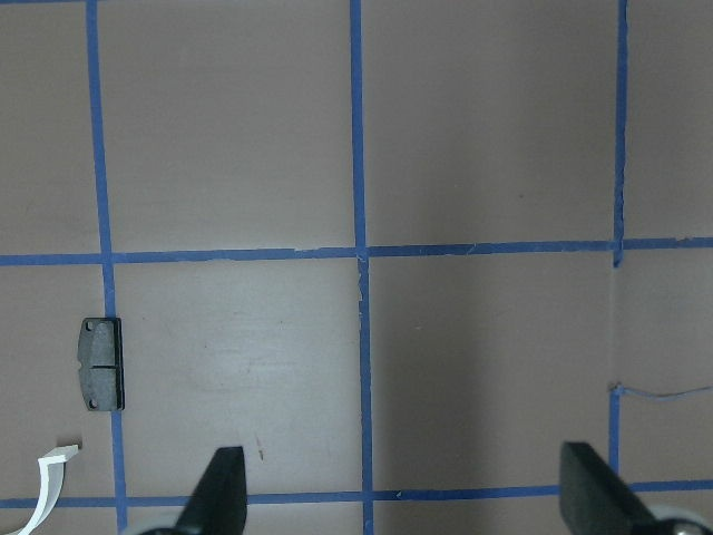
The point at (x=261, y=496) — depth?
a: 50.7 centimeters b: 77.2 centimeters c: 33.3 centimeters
a: 50.7 centimeters
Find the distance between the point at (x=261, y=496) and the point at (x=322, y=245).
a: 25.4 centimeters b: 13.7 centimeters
a: 25.4 centimeters
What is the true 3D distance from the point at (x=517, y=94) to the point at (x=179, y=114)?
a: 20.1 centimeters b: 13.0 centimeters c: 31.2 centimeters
c: 31.2 centimeters
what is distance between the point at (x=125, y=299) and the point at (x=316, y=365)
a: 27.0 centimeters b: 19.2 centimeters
b: 19.2 centimeters
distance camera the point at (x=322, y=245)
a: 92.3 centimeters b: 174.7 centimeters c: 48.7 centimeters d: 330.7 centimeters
c: 48.7 centimeters
